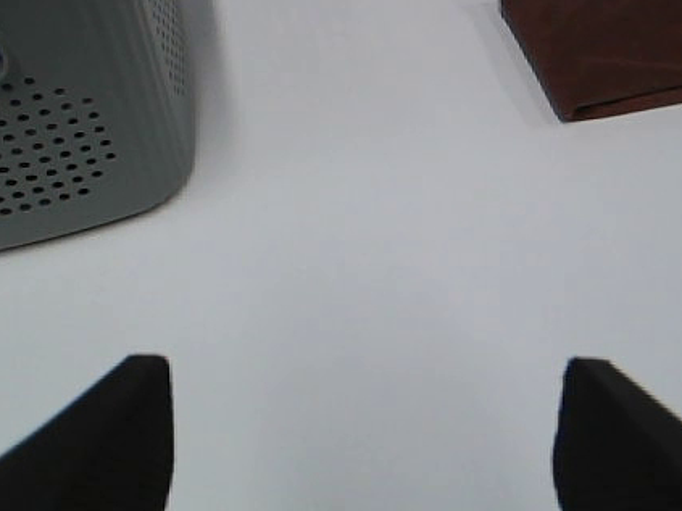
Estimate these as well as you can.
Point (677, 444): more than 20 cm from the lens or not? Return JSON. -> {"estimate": false}
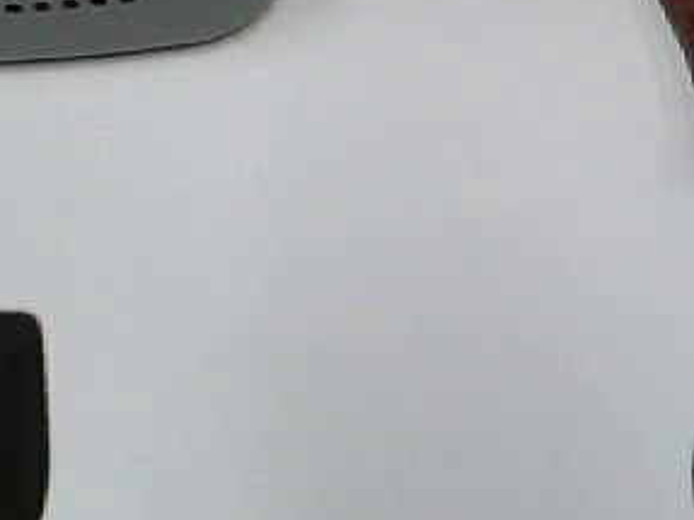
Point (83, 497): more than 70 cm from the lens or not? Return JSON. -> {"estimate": false}
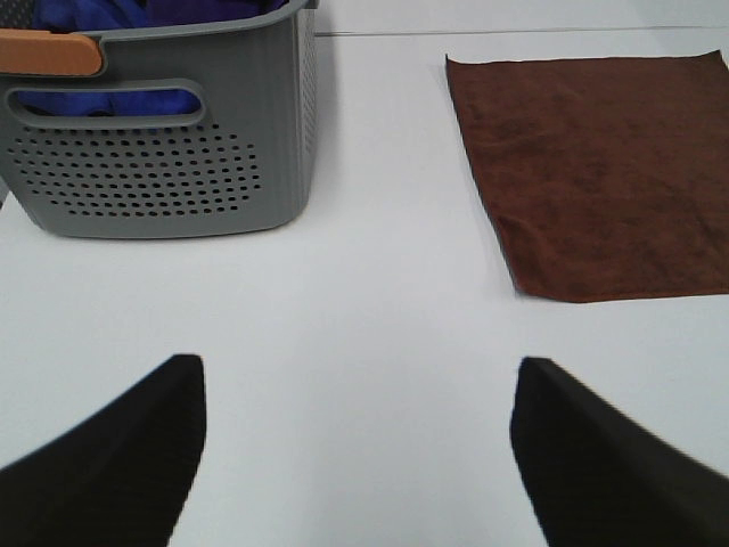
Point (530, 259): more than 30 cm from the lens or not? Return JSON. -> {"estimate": true}
